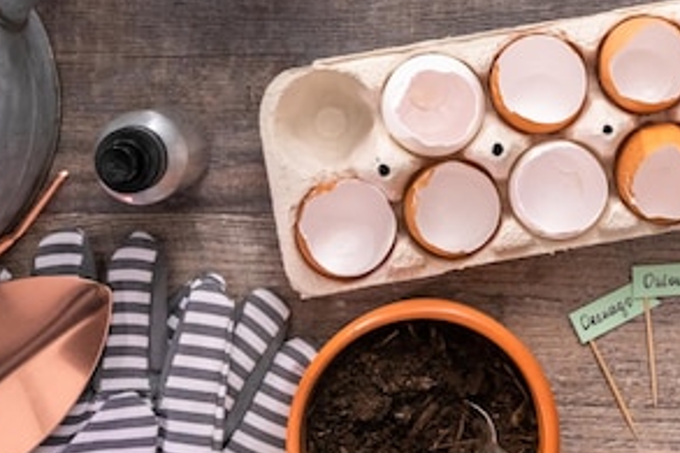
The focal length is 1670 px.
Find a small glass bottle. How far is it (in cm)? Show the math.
Position in the image: (149, 156)
Endpoints: (93, 163), (207, 149)
Apparent span = √((207 - 93)² + (163 - 149)²) = 115 px
Physical span ≈ 4.9 cm
Depth = focal length · physical span / apparent span = 1670 · 4.9 / 115 = 71.2 cm
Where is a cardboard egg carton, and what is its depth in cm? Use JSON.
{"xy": [363, 147], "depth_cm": 72.9}
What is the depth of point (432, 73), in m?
0.713
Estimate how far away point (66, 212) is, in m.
0.760
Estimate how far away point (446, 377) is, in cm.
72.0
